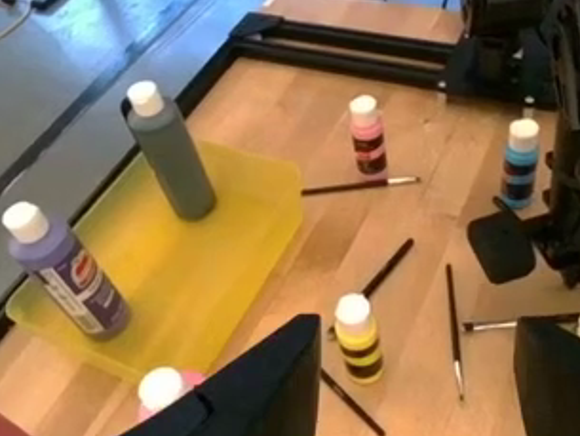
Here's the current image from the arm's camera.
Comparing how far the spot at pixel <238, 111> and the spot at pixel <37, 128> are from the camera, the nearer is the spot at pixel <238, 111>.
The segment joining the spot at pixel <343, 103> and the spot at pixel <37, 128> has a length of 1.85 metres.
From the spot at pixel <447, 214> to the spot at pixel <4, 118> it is 2.19 metres.
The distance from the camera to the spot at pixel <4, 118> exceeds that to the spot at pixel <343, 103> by 1.63 metres.
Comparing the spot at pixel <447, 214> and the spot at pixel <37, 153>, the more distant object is the spot at pixel <37, 153>.
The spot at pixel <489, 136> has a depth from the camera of 0.70 metres.
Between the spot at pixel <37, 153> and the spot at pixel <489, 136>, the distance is 1.91 metres.
